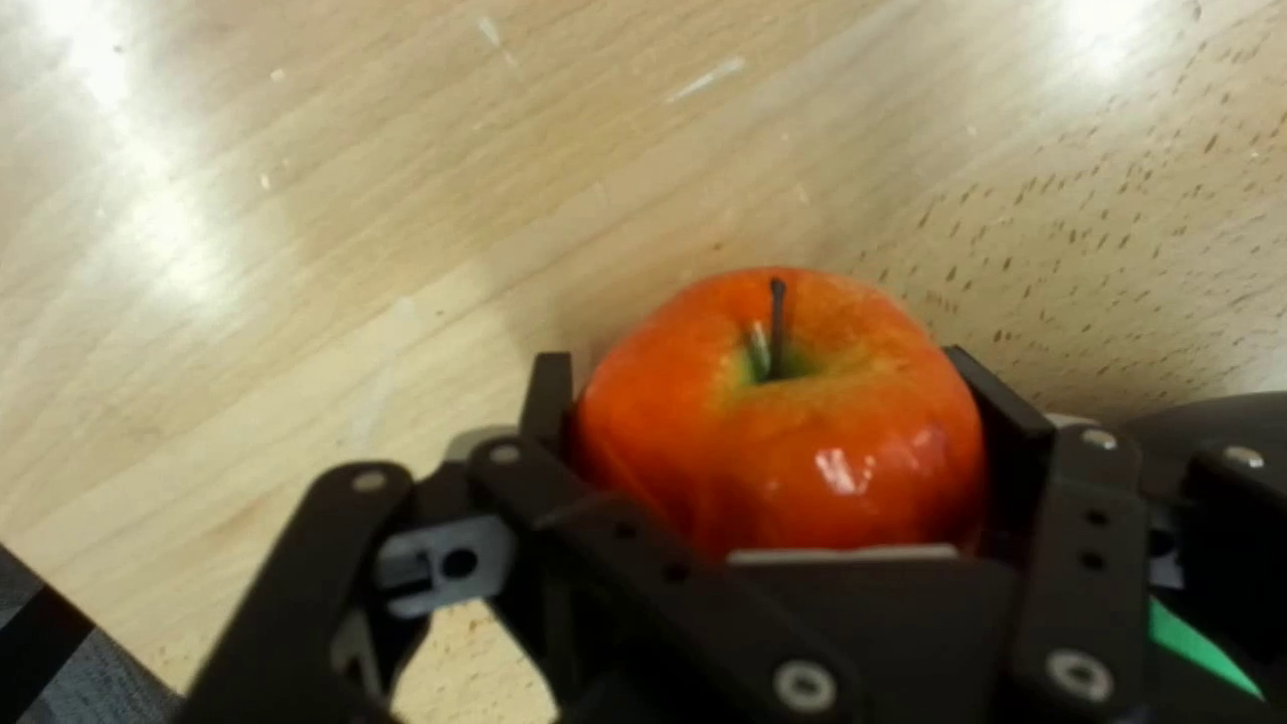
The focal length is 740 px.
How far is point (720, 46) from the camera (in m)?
0.149
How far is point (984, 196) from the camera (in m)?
0.162
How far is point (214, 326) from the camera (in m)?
0.159
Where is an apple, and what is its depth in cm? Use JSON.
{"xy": [779, 432], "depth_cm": 11.1}
